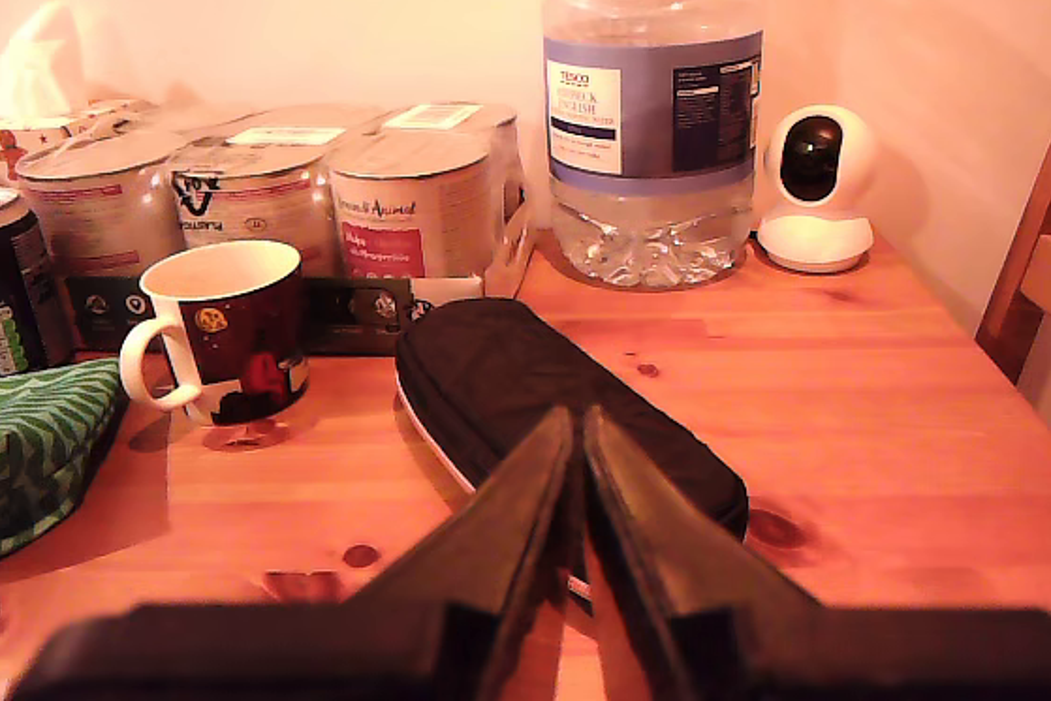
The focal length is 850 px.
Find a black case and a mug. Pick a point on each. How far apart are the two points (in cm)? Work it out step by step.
Black case: at (486, 367), depth: about 44.7 cm
Mug: at (226, 301), depth: about 44.6 cm
Gap in the image plane: about 14.0 cm
Depth gap = 44.7 - 44.6 = 0.1 cm
Total distance = sqrt(gap in the image plane^2 + depth gap^2) = sqrt(14.0^2 + 0.1^2) = 14.0 cm
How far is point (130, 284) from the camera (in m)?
0.523
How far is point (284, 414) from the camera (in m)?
0.498
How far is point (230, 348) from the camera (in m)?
0.457
